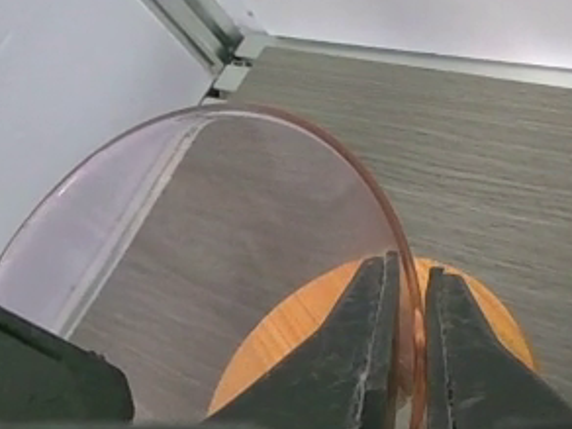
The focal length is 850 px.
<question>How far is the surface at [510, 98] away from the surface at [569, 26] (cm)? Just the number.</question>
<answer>5.0</answer>
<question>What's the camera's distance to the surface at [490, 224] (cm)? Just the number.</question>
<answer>40.7</answer>
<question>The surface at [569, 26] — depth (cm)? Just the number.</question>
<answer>41.3</answer>
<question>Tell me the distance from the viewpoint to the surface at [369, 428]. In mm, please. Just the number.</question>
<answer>80</answer>
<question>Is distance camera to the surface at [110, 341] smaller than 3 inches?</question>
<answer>No</answer>
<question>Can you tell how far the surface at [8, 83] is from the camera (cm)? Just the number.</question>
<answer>53.9</answer>
